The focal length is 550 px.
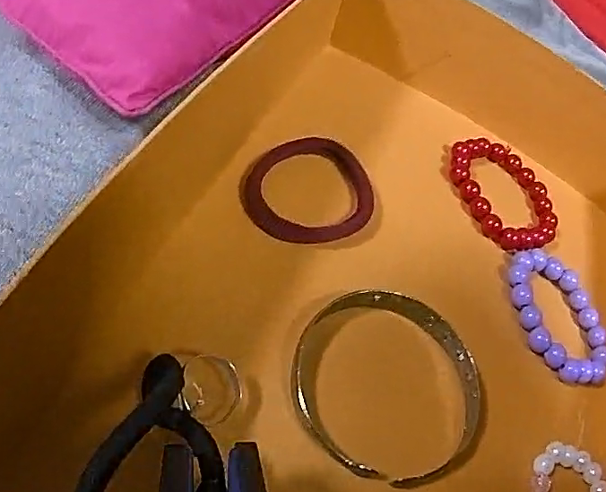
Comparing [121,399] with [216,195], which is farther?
[216,195]

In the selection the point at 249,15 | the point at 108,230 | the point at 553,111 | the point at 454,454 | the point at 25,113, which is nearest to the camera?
the point at 108,230

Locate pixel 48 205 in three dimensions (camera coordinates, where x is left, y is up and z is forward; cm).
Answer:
(8.4, 1.5, 17.1)

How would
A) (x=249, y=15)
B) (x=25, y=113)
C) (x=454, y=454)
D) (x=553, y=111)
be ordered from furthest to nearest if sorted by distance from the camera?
1. (x=553, y=111)
2. (x=249, y=15)
3. (x=25, y=113)
4. (x=454, y=454)

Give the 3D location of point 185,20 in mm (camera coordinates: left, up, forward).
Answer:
(41, 86, 193)

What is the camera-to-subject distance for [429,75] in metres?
0.276

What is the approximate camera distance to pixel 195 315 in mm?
163

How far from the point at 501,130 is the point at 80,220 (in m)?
0.239

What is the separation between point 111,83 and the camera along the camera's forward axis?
18.0 centimetres

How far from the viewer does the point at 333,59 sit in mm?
277

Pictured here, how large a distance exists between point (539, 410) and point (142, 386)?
13.8cm

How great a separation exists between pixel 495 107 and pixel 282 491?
0.728ft

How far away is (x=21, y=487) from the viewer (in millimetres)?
114

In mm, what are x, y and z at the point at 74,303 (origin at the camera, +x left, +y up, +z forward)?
(53, -13, 121)

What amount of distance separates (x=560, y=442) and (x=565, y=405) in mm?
19

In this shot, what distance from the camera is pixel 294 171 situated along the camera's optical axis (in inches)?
8.39

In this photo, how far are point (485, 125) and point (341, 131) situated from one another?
3.68 inches

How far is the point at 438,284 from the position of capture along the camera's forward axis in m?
0.200

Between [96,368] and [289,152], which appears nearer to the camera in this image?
[96,368]

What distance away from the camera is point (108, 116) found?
19.7 cm

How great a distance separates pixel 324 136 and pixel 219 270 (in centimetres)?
8.7

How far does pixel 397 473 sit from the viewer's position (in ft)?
0.492

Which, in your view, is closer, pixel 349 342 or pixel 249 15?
pixel 349 342
